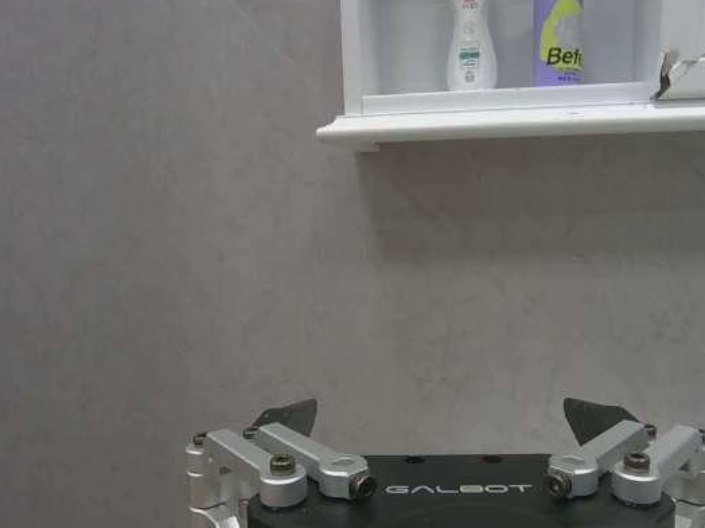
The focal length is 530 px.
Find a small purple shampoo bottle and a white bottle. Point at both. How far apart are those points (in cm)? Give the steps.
Small purple shampoo bottle: pixel (560, 59), depth ≈ 48.2 cm
White bottle: pixel (472, 66), depth ≈ 50.6 cm
Offset across the image ≈ 7.8 cm
Depth offset = 50.6 - 48.2 = 2.4 cm
Distance = √(offset across the image² + depth offset²) = √(7.8² + 2.4²) = 8.2 cm
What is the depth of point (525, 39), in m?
0.557
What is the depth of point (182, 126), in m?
0.626
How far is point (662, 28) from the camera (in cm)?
43.4
